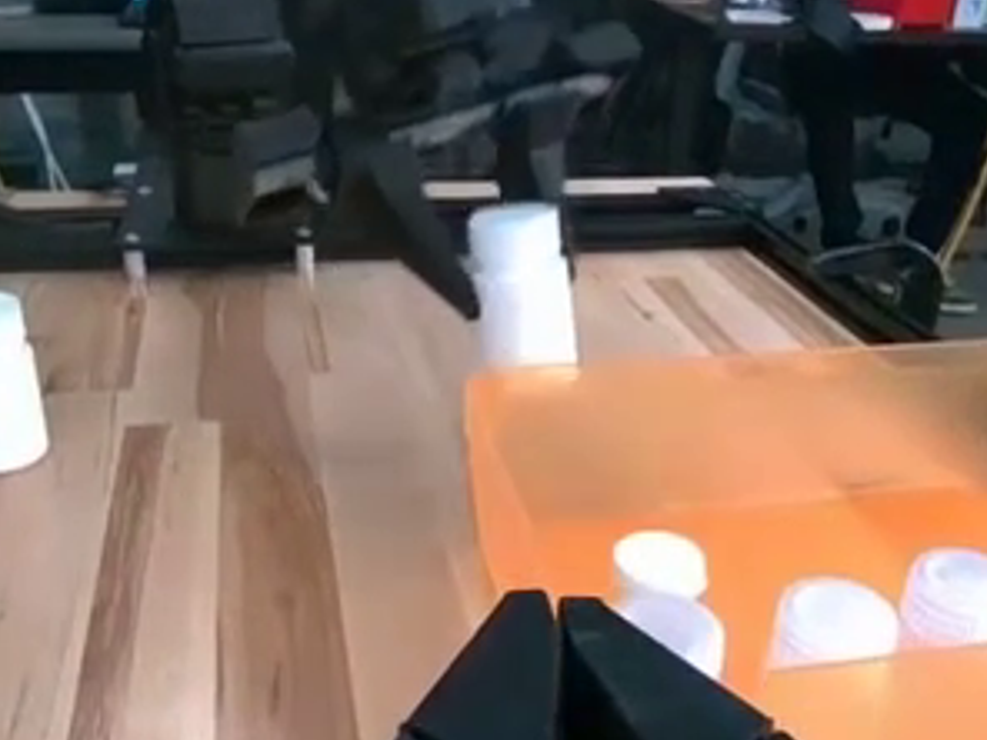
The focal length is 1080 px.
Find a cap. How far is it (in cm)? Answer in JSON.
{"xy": [658, 561], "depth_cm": 31.1}
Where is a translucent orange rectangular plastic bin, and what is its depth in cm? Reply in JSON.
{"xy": [828, 461], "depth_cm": 46.2}
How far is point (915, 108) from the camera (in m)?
2.790
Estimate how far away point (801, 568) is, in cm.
42.3
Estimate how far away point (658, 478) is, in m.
0.450
